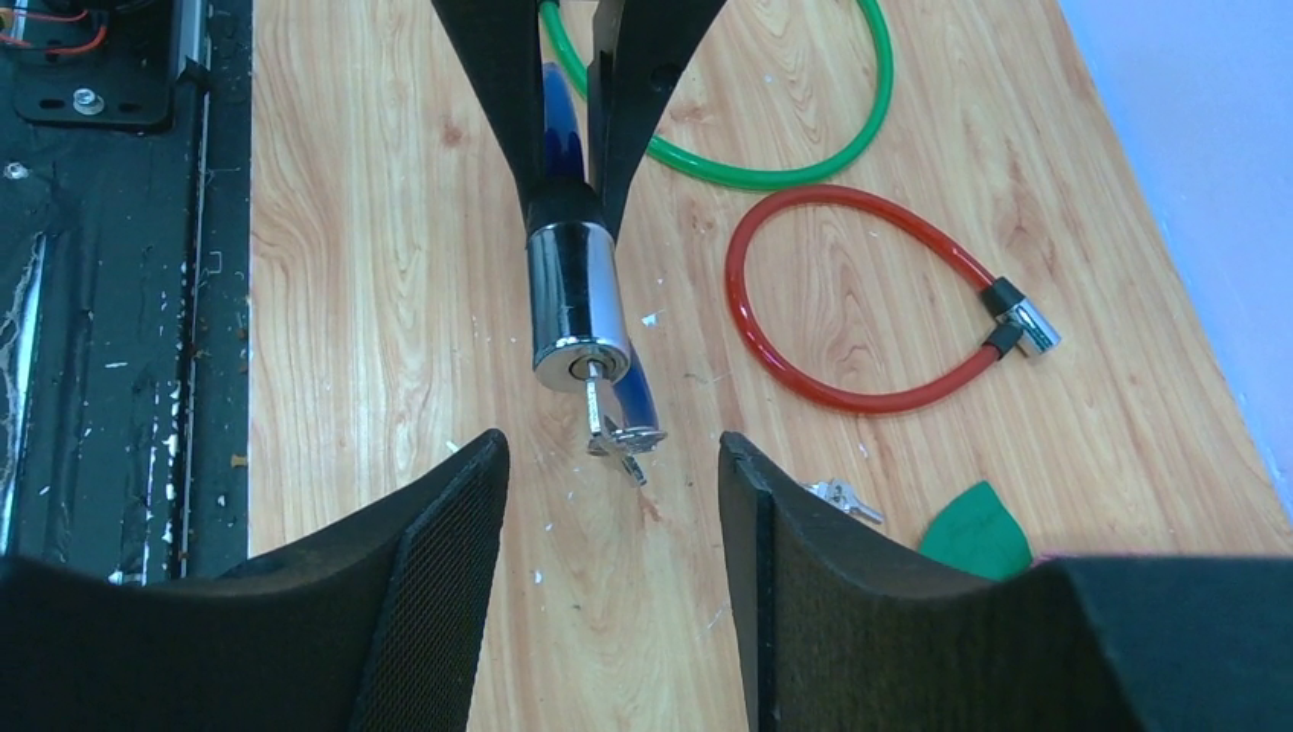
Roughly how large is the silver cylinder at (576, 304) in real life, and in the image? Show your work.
Physical size ≈ 4.3 cm
Endpoints: (569, 223), (583, 386)
Size in pixels = sqrt((583 - 569)^2 + (386 - 223)^2) = 164 px
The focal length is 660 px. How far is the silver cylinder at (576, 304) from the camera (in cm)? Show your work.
Distance = focal length * physical size / size in pixels = 660 * 4.3 / 164 = 17.3 cm
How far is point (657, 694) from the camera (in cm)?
34.2
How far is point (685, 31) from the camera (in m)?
0.144
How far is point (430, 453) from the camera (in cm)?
35.2
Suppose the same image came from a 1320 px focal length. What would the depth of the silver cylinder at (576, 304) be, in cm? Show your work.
Distance = focal length * physical size / size in pixels = 1320 * 4.3 / 164 = 34.6 cm
